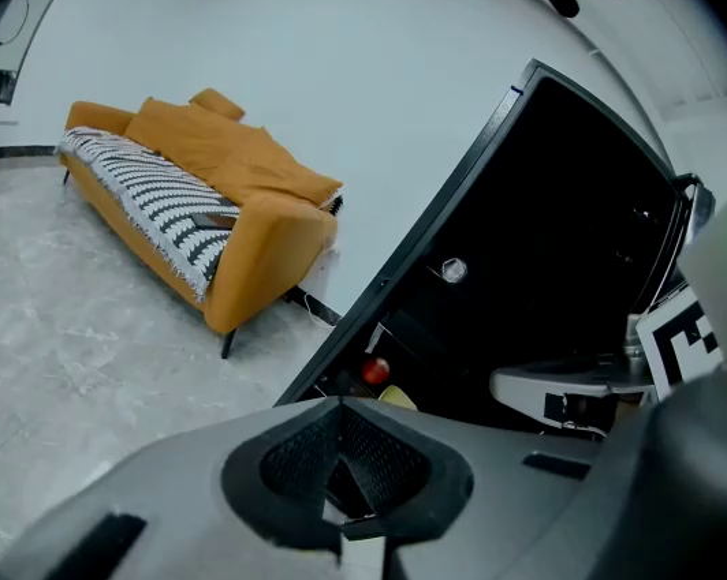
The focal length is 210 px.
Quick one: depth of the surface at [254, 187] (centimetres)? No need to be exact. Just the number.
68

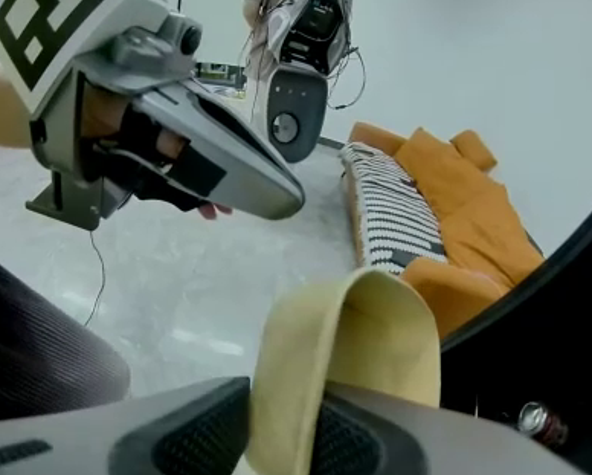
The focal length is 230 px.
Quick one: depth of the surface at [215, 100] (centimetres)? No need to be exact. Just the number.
13

